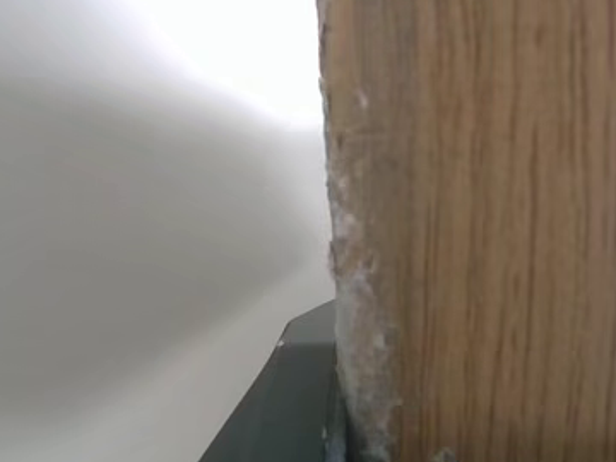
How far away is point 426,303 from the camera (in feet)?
0.19

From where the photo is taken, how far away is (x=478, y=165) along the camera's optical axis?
0.178ft

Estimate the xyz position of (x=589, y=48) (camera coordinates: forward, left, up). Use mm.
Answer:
(52, -22, 15)

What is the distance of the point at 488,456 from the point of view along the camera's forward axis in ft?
0.19

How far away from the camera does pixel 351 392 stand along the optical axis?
61mm

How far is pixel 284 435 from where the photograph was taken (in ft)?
0.20

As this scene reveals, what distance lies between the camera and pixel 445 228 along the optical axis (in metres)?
0.06

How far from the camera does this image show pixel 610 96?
0.173ft

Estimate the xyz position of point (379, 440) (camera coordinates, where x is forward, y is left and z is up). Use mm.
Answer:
(60, -6, -19)

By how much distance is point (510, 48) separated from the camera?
2.09 inches

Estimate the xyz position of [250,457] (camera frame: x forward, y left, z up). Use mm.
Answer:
(59, 5, -20)

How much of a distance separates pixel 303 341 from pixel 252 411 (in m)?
0.01

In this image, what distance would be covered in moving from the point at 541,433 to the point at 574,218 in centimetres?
1.9

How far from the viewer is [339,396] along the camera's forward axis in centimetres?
6.4

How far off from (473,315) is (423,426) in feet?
0.04
